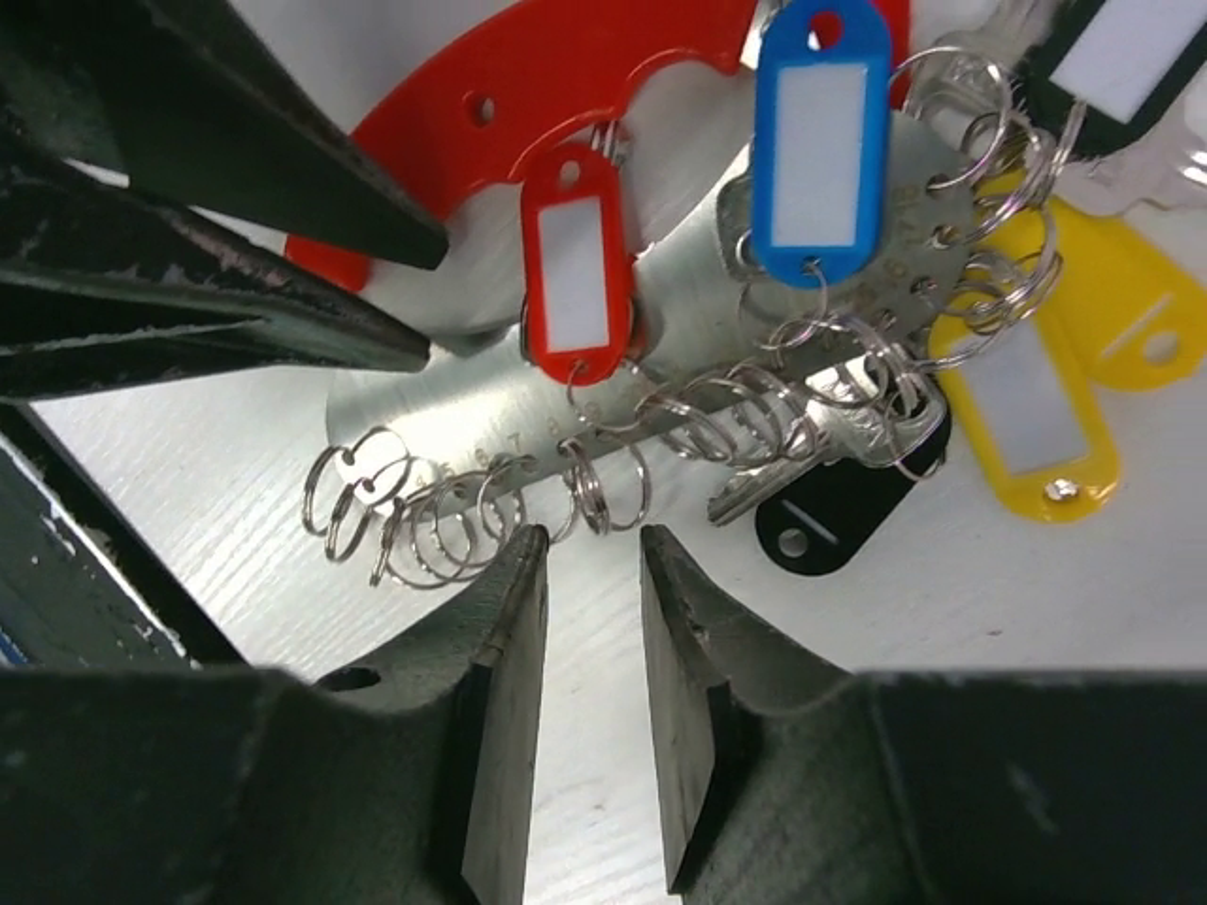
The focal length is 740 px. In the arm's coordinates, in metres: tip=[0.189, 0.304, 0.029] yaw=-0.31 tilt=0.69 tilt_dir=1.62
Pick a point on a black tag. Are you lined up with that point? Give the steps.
Black tag: pixel (830, 519)
Spot straight below the gripper: (617, 510)
Offset right in the picture ~ 0.045 m
Offset up in the picture ~ 0.004 m
Picture right, in the arm's axes = (cos(yaw), sin(yaw)) = (cos(-0.31), sin(-0.31)) = (0.952, -0.305)
Picture up, in the arm's axes = (-sin(yaw), cos(yaw)) = (0.305, 0.952)
Move = offset right * picture right + offset up * picture up = 0.045 * (0.952, -0.305) + 0.004 * (0.305, 0.952) = (0.044, -0.010) m
New position = tip + move = (0.189, 0.304) + (0.044, -0.010) = (0.233, 0.294) m
Distance to move = sqrt(0.044**2 + (-0.010)**2) = 0.045 m
Lined up (within 0.02 m)? 0.045 >= 0.02, so no
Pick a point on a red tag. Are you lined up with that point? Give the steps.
Red tag: pixel (572, 264)
Spot straight below the gripper: (617, 510)
Offset right in the picture ~ -0.008 m
Offset up in the picture ~ 0.053 m
Picture right, in the arm's axes = (cos(yaw), sin(yaw)) = (cos(-0.31), sin(-0.31)) = (0.952, -0.305)
Picture up, in the arm's axes = (-sin(yaw), cos(yaw)) = (0.305, 0.952)
Move = offset right * picture right + offset up * picture up = -0.008 * (0.952, -0.305) + 0.053 * (0.305, 0.952) = (0.009, 0.053) m
New position = tip + move = (0.189, 0.304) + (0.009, 0.053) = (0.198, 0.357) m
Distance to move = sqrt(0.009**2 + 0.053**2) = 0.054 m
Lined up (within 0.02 m)? 0.054 >= 0.02, so no
